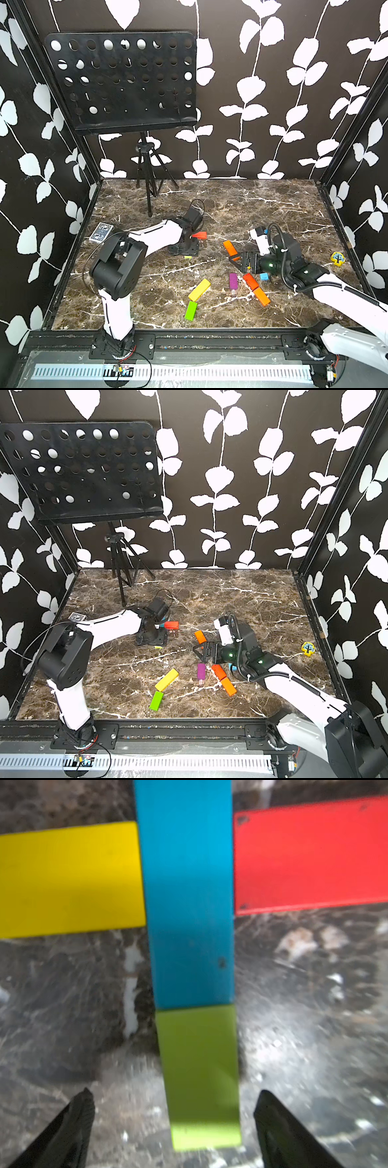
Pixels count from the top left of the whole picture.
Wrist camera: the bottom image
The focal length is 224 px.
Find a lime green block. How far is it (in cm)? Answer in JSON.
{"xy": [198, 1073], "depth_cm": 8.8}
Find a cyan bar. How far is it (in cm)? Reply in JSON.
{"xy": [185, 894], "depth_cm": 7.4}
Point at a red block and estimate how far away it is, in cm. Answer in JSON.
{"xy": [330, 853], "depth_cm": 7.0}
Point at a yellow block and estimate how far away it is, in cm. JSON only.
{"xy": [50, 879], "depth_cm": 7.3}
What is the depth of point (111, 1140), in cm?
11.4
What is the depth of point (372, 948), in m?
0.091
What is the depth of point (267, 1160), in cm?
8.5
